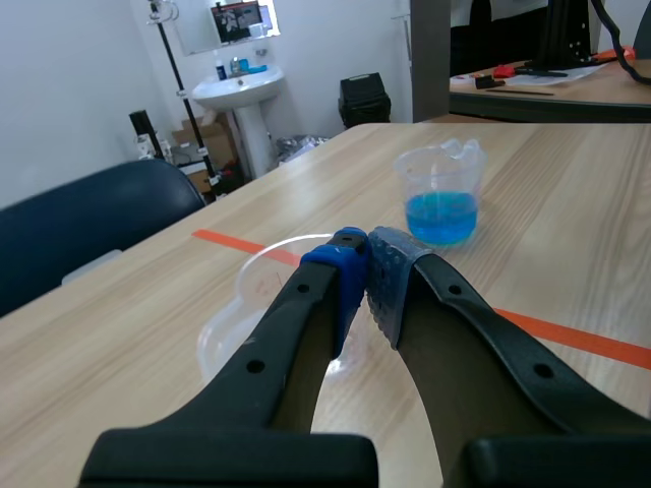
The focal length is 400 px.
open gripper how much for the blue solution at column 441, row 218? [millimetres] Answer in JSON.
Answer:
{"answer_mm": 72}
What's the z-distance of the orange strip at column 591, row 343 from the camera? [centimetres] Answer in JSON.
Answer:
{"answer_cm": 28.3}
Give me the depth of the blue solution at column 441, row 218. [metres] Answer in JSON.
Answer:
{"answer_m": 0.407}
